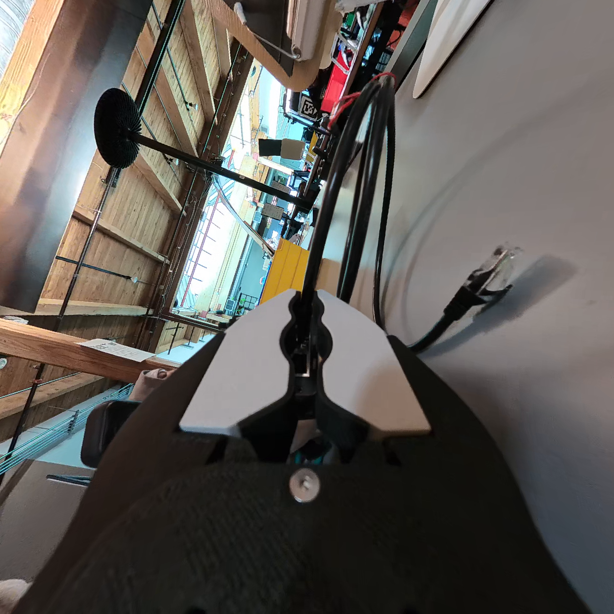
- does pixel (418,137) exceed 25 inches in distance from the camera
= nope
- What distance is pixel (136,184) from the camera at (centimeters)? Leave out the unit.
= 444
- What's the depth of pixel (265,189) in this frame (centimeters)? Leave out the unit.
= 167
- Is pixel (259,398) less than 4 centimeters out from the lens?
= nope
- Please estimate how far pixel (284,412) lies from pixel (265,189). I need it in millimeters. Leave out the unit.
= 1799
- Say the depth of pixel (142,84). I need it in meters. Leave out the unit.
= 3.34
